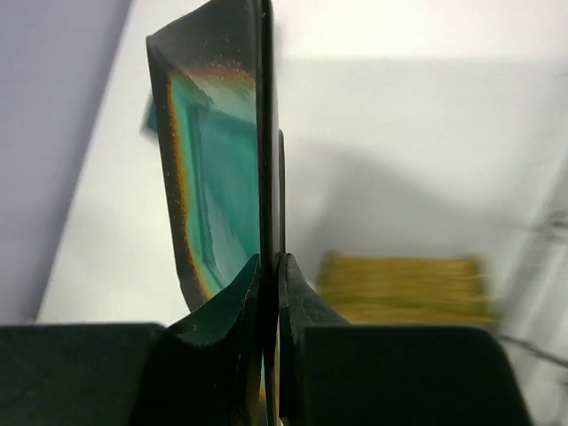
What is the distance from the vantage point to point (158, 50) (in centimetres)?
23.1

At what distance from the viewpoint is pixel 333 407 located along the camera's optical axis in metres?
0.03

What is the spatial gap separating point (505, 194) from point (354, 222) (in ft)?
0.41

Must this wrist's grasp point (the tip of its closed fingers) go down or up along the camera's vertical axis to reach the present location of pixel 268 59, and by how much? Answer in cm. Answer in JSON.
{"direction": "up", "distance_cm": 7.1}

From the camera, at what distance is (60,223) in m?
0.63

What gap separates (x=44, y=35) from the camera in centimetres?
53.2

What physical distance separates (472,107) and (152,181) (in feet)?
1.35

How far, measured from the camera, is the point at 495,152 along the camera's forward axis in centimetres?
28.1

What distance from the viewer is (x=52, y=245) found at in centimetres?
63.0

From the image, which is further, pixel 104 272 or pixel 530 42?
pixel 104 272

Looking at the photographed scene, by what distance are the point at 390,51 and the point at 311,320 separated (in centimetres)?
33.4

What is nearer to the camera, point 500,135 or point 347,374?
point 347,374

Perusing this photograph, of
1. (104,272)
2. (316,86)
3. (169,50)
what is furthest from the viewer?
(104,272)

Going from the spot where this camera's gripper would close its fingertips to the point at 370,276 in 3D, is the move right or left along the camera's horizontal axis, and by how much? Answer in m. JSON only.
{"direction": "right", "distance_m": 0.078}

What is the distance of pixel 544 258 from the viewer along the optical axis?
10.06 inches

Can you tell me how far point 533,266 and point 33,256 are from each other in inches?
28.44

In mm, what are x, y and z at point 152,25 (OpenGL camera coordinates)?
(-215, 307, -560)

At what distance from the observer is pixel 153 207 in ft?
1.63

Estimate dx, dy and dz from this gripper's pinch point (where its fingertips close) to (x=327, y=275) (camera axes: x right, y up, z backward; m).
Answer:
(0.042, -0.034, -0.164)

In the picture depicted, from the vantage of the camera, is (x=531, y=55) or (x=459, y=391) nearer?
(x=459, y=391)

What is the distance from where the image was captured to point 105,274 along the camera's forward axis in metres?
0.54

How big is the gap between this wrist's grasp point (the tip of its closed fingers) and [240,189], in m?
0.05

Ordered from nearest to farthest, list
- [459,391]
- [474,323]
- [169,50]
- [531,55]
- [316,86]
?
[459,391], [169,50], [474,323], [531,55], [316,86]

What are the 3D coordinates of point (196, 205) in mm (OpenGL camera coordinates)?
(-61, 7, -240)

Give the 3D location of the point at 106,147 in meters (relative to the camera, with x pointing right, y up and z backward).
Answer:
(-0.300, 0.113, -0.582)

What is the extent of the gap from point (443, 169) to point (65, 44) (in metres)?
0.60

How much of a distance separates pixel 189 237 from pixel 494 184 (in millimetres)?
244
